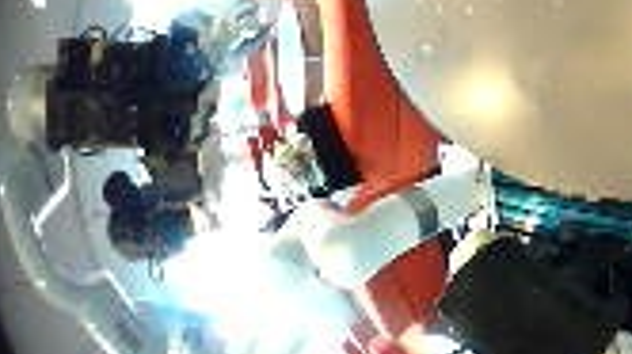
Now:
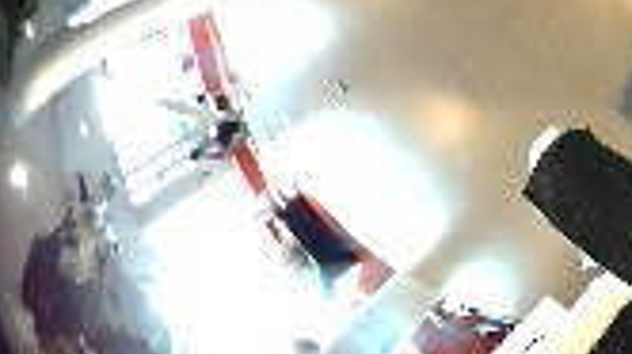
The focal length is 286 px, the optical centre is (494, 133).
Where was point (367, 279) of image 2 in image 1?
[351, 210]
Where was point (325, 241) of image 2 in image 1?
[338, 152]
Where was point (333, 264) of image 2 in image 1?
[338, 175]
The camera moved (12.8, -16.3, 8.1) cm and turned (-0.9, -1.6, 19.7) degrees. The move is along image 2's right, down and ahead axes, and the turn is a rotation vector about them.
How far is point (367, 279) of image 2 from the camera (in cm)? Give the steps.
Same point in image 1: (351, 210)
Lens distortion: too large to triangulate
Depth by eye ≈ 130.9 cm
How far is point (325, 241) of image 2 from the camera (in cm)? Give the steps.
Same point in image 1: (338, 152)
Lens distortion: too large to triangulate
Depth by eye ≈ 95.3 cm
